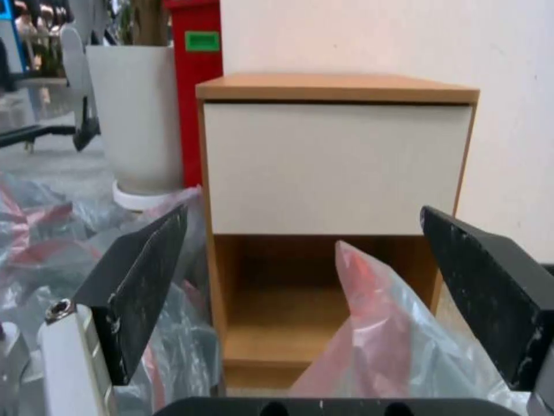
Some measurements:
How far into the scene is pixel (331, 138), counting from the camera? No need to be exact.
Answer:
Maybe 39 cm.
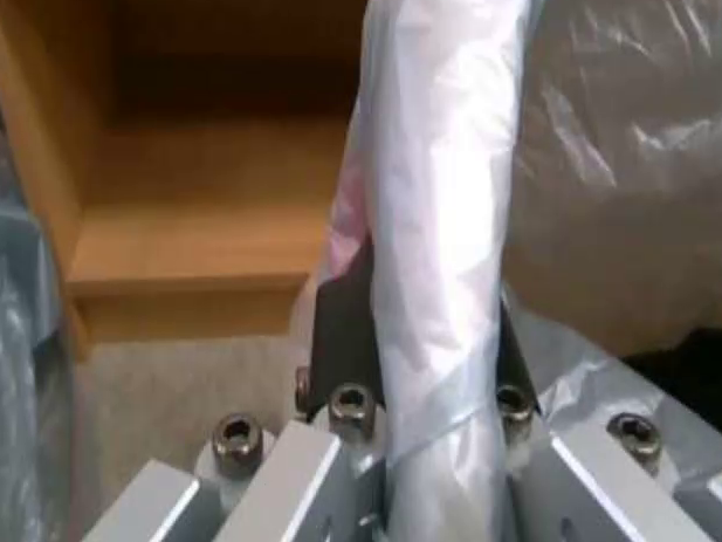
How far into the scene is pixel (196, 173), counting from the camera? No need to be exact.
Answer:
Maybe 54 cm.
